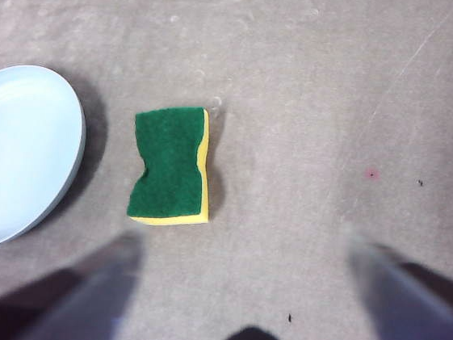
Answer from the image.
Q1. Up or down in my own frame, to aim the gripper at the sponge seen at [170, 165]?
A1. down

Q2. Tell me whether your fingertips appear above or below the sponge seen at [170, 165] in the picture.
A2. below

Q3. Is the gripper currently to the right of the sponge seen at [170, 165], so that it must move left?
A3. yes

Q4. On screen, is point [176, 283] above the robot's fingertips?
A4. no

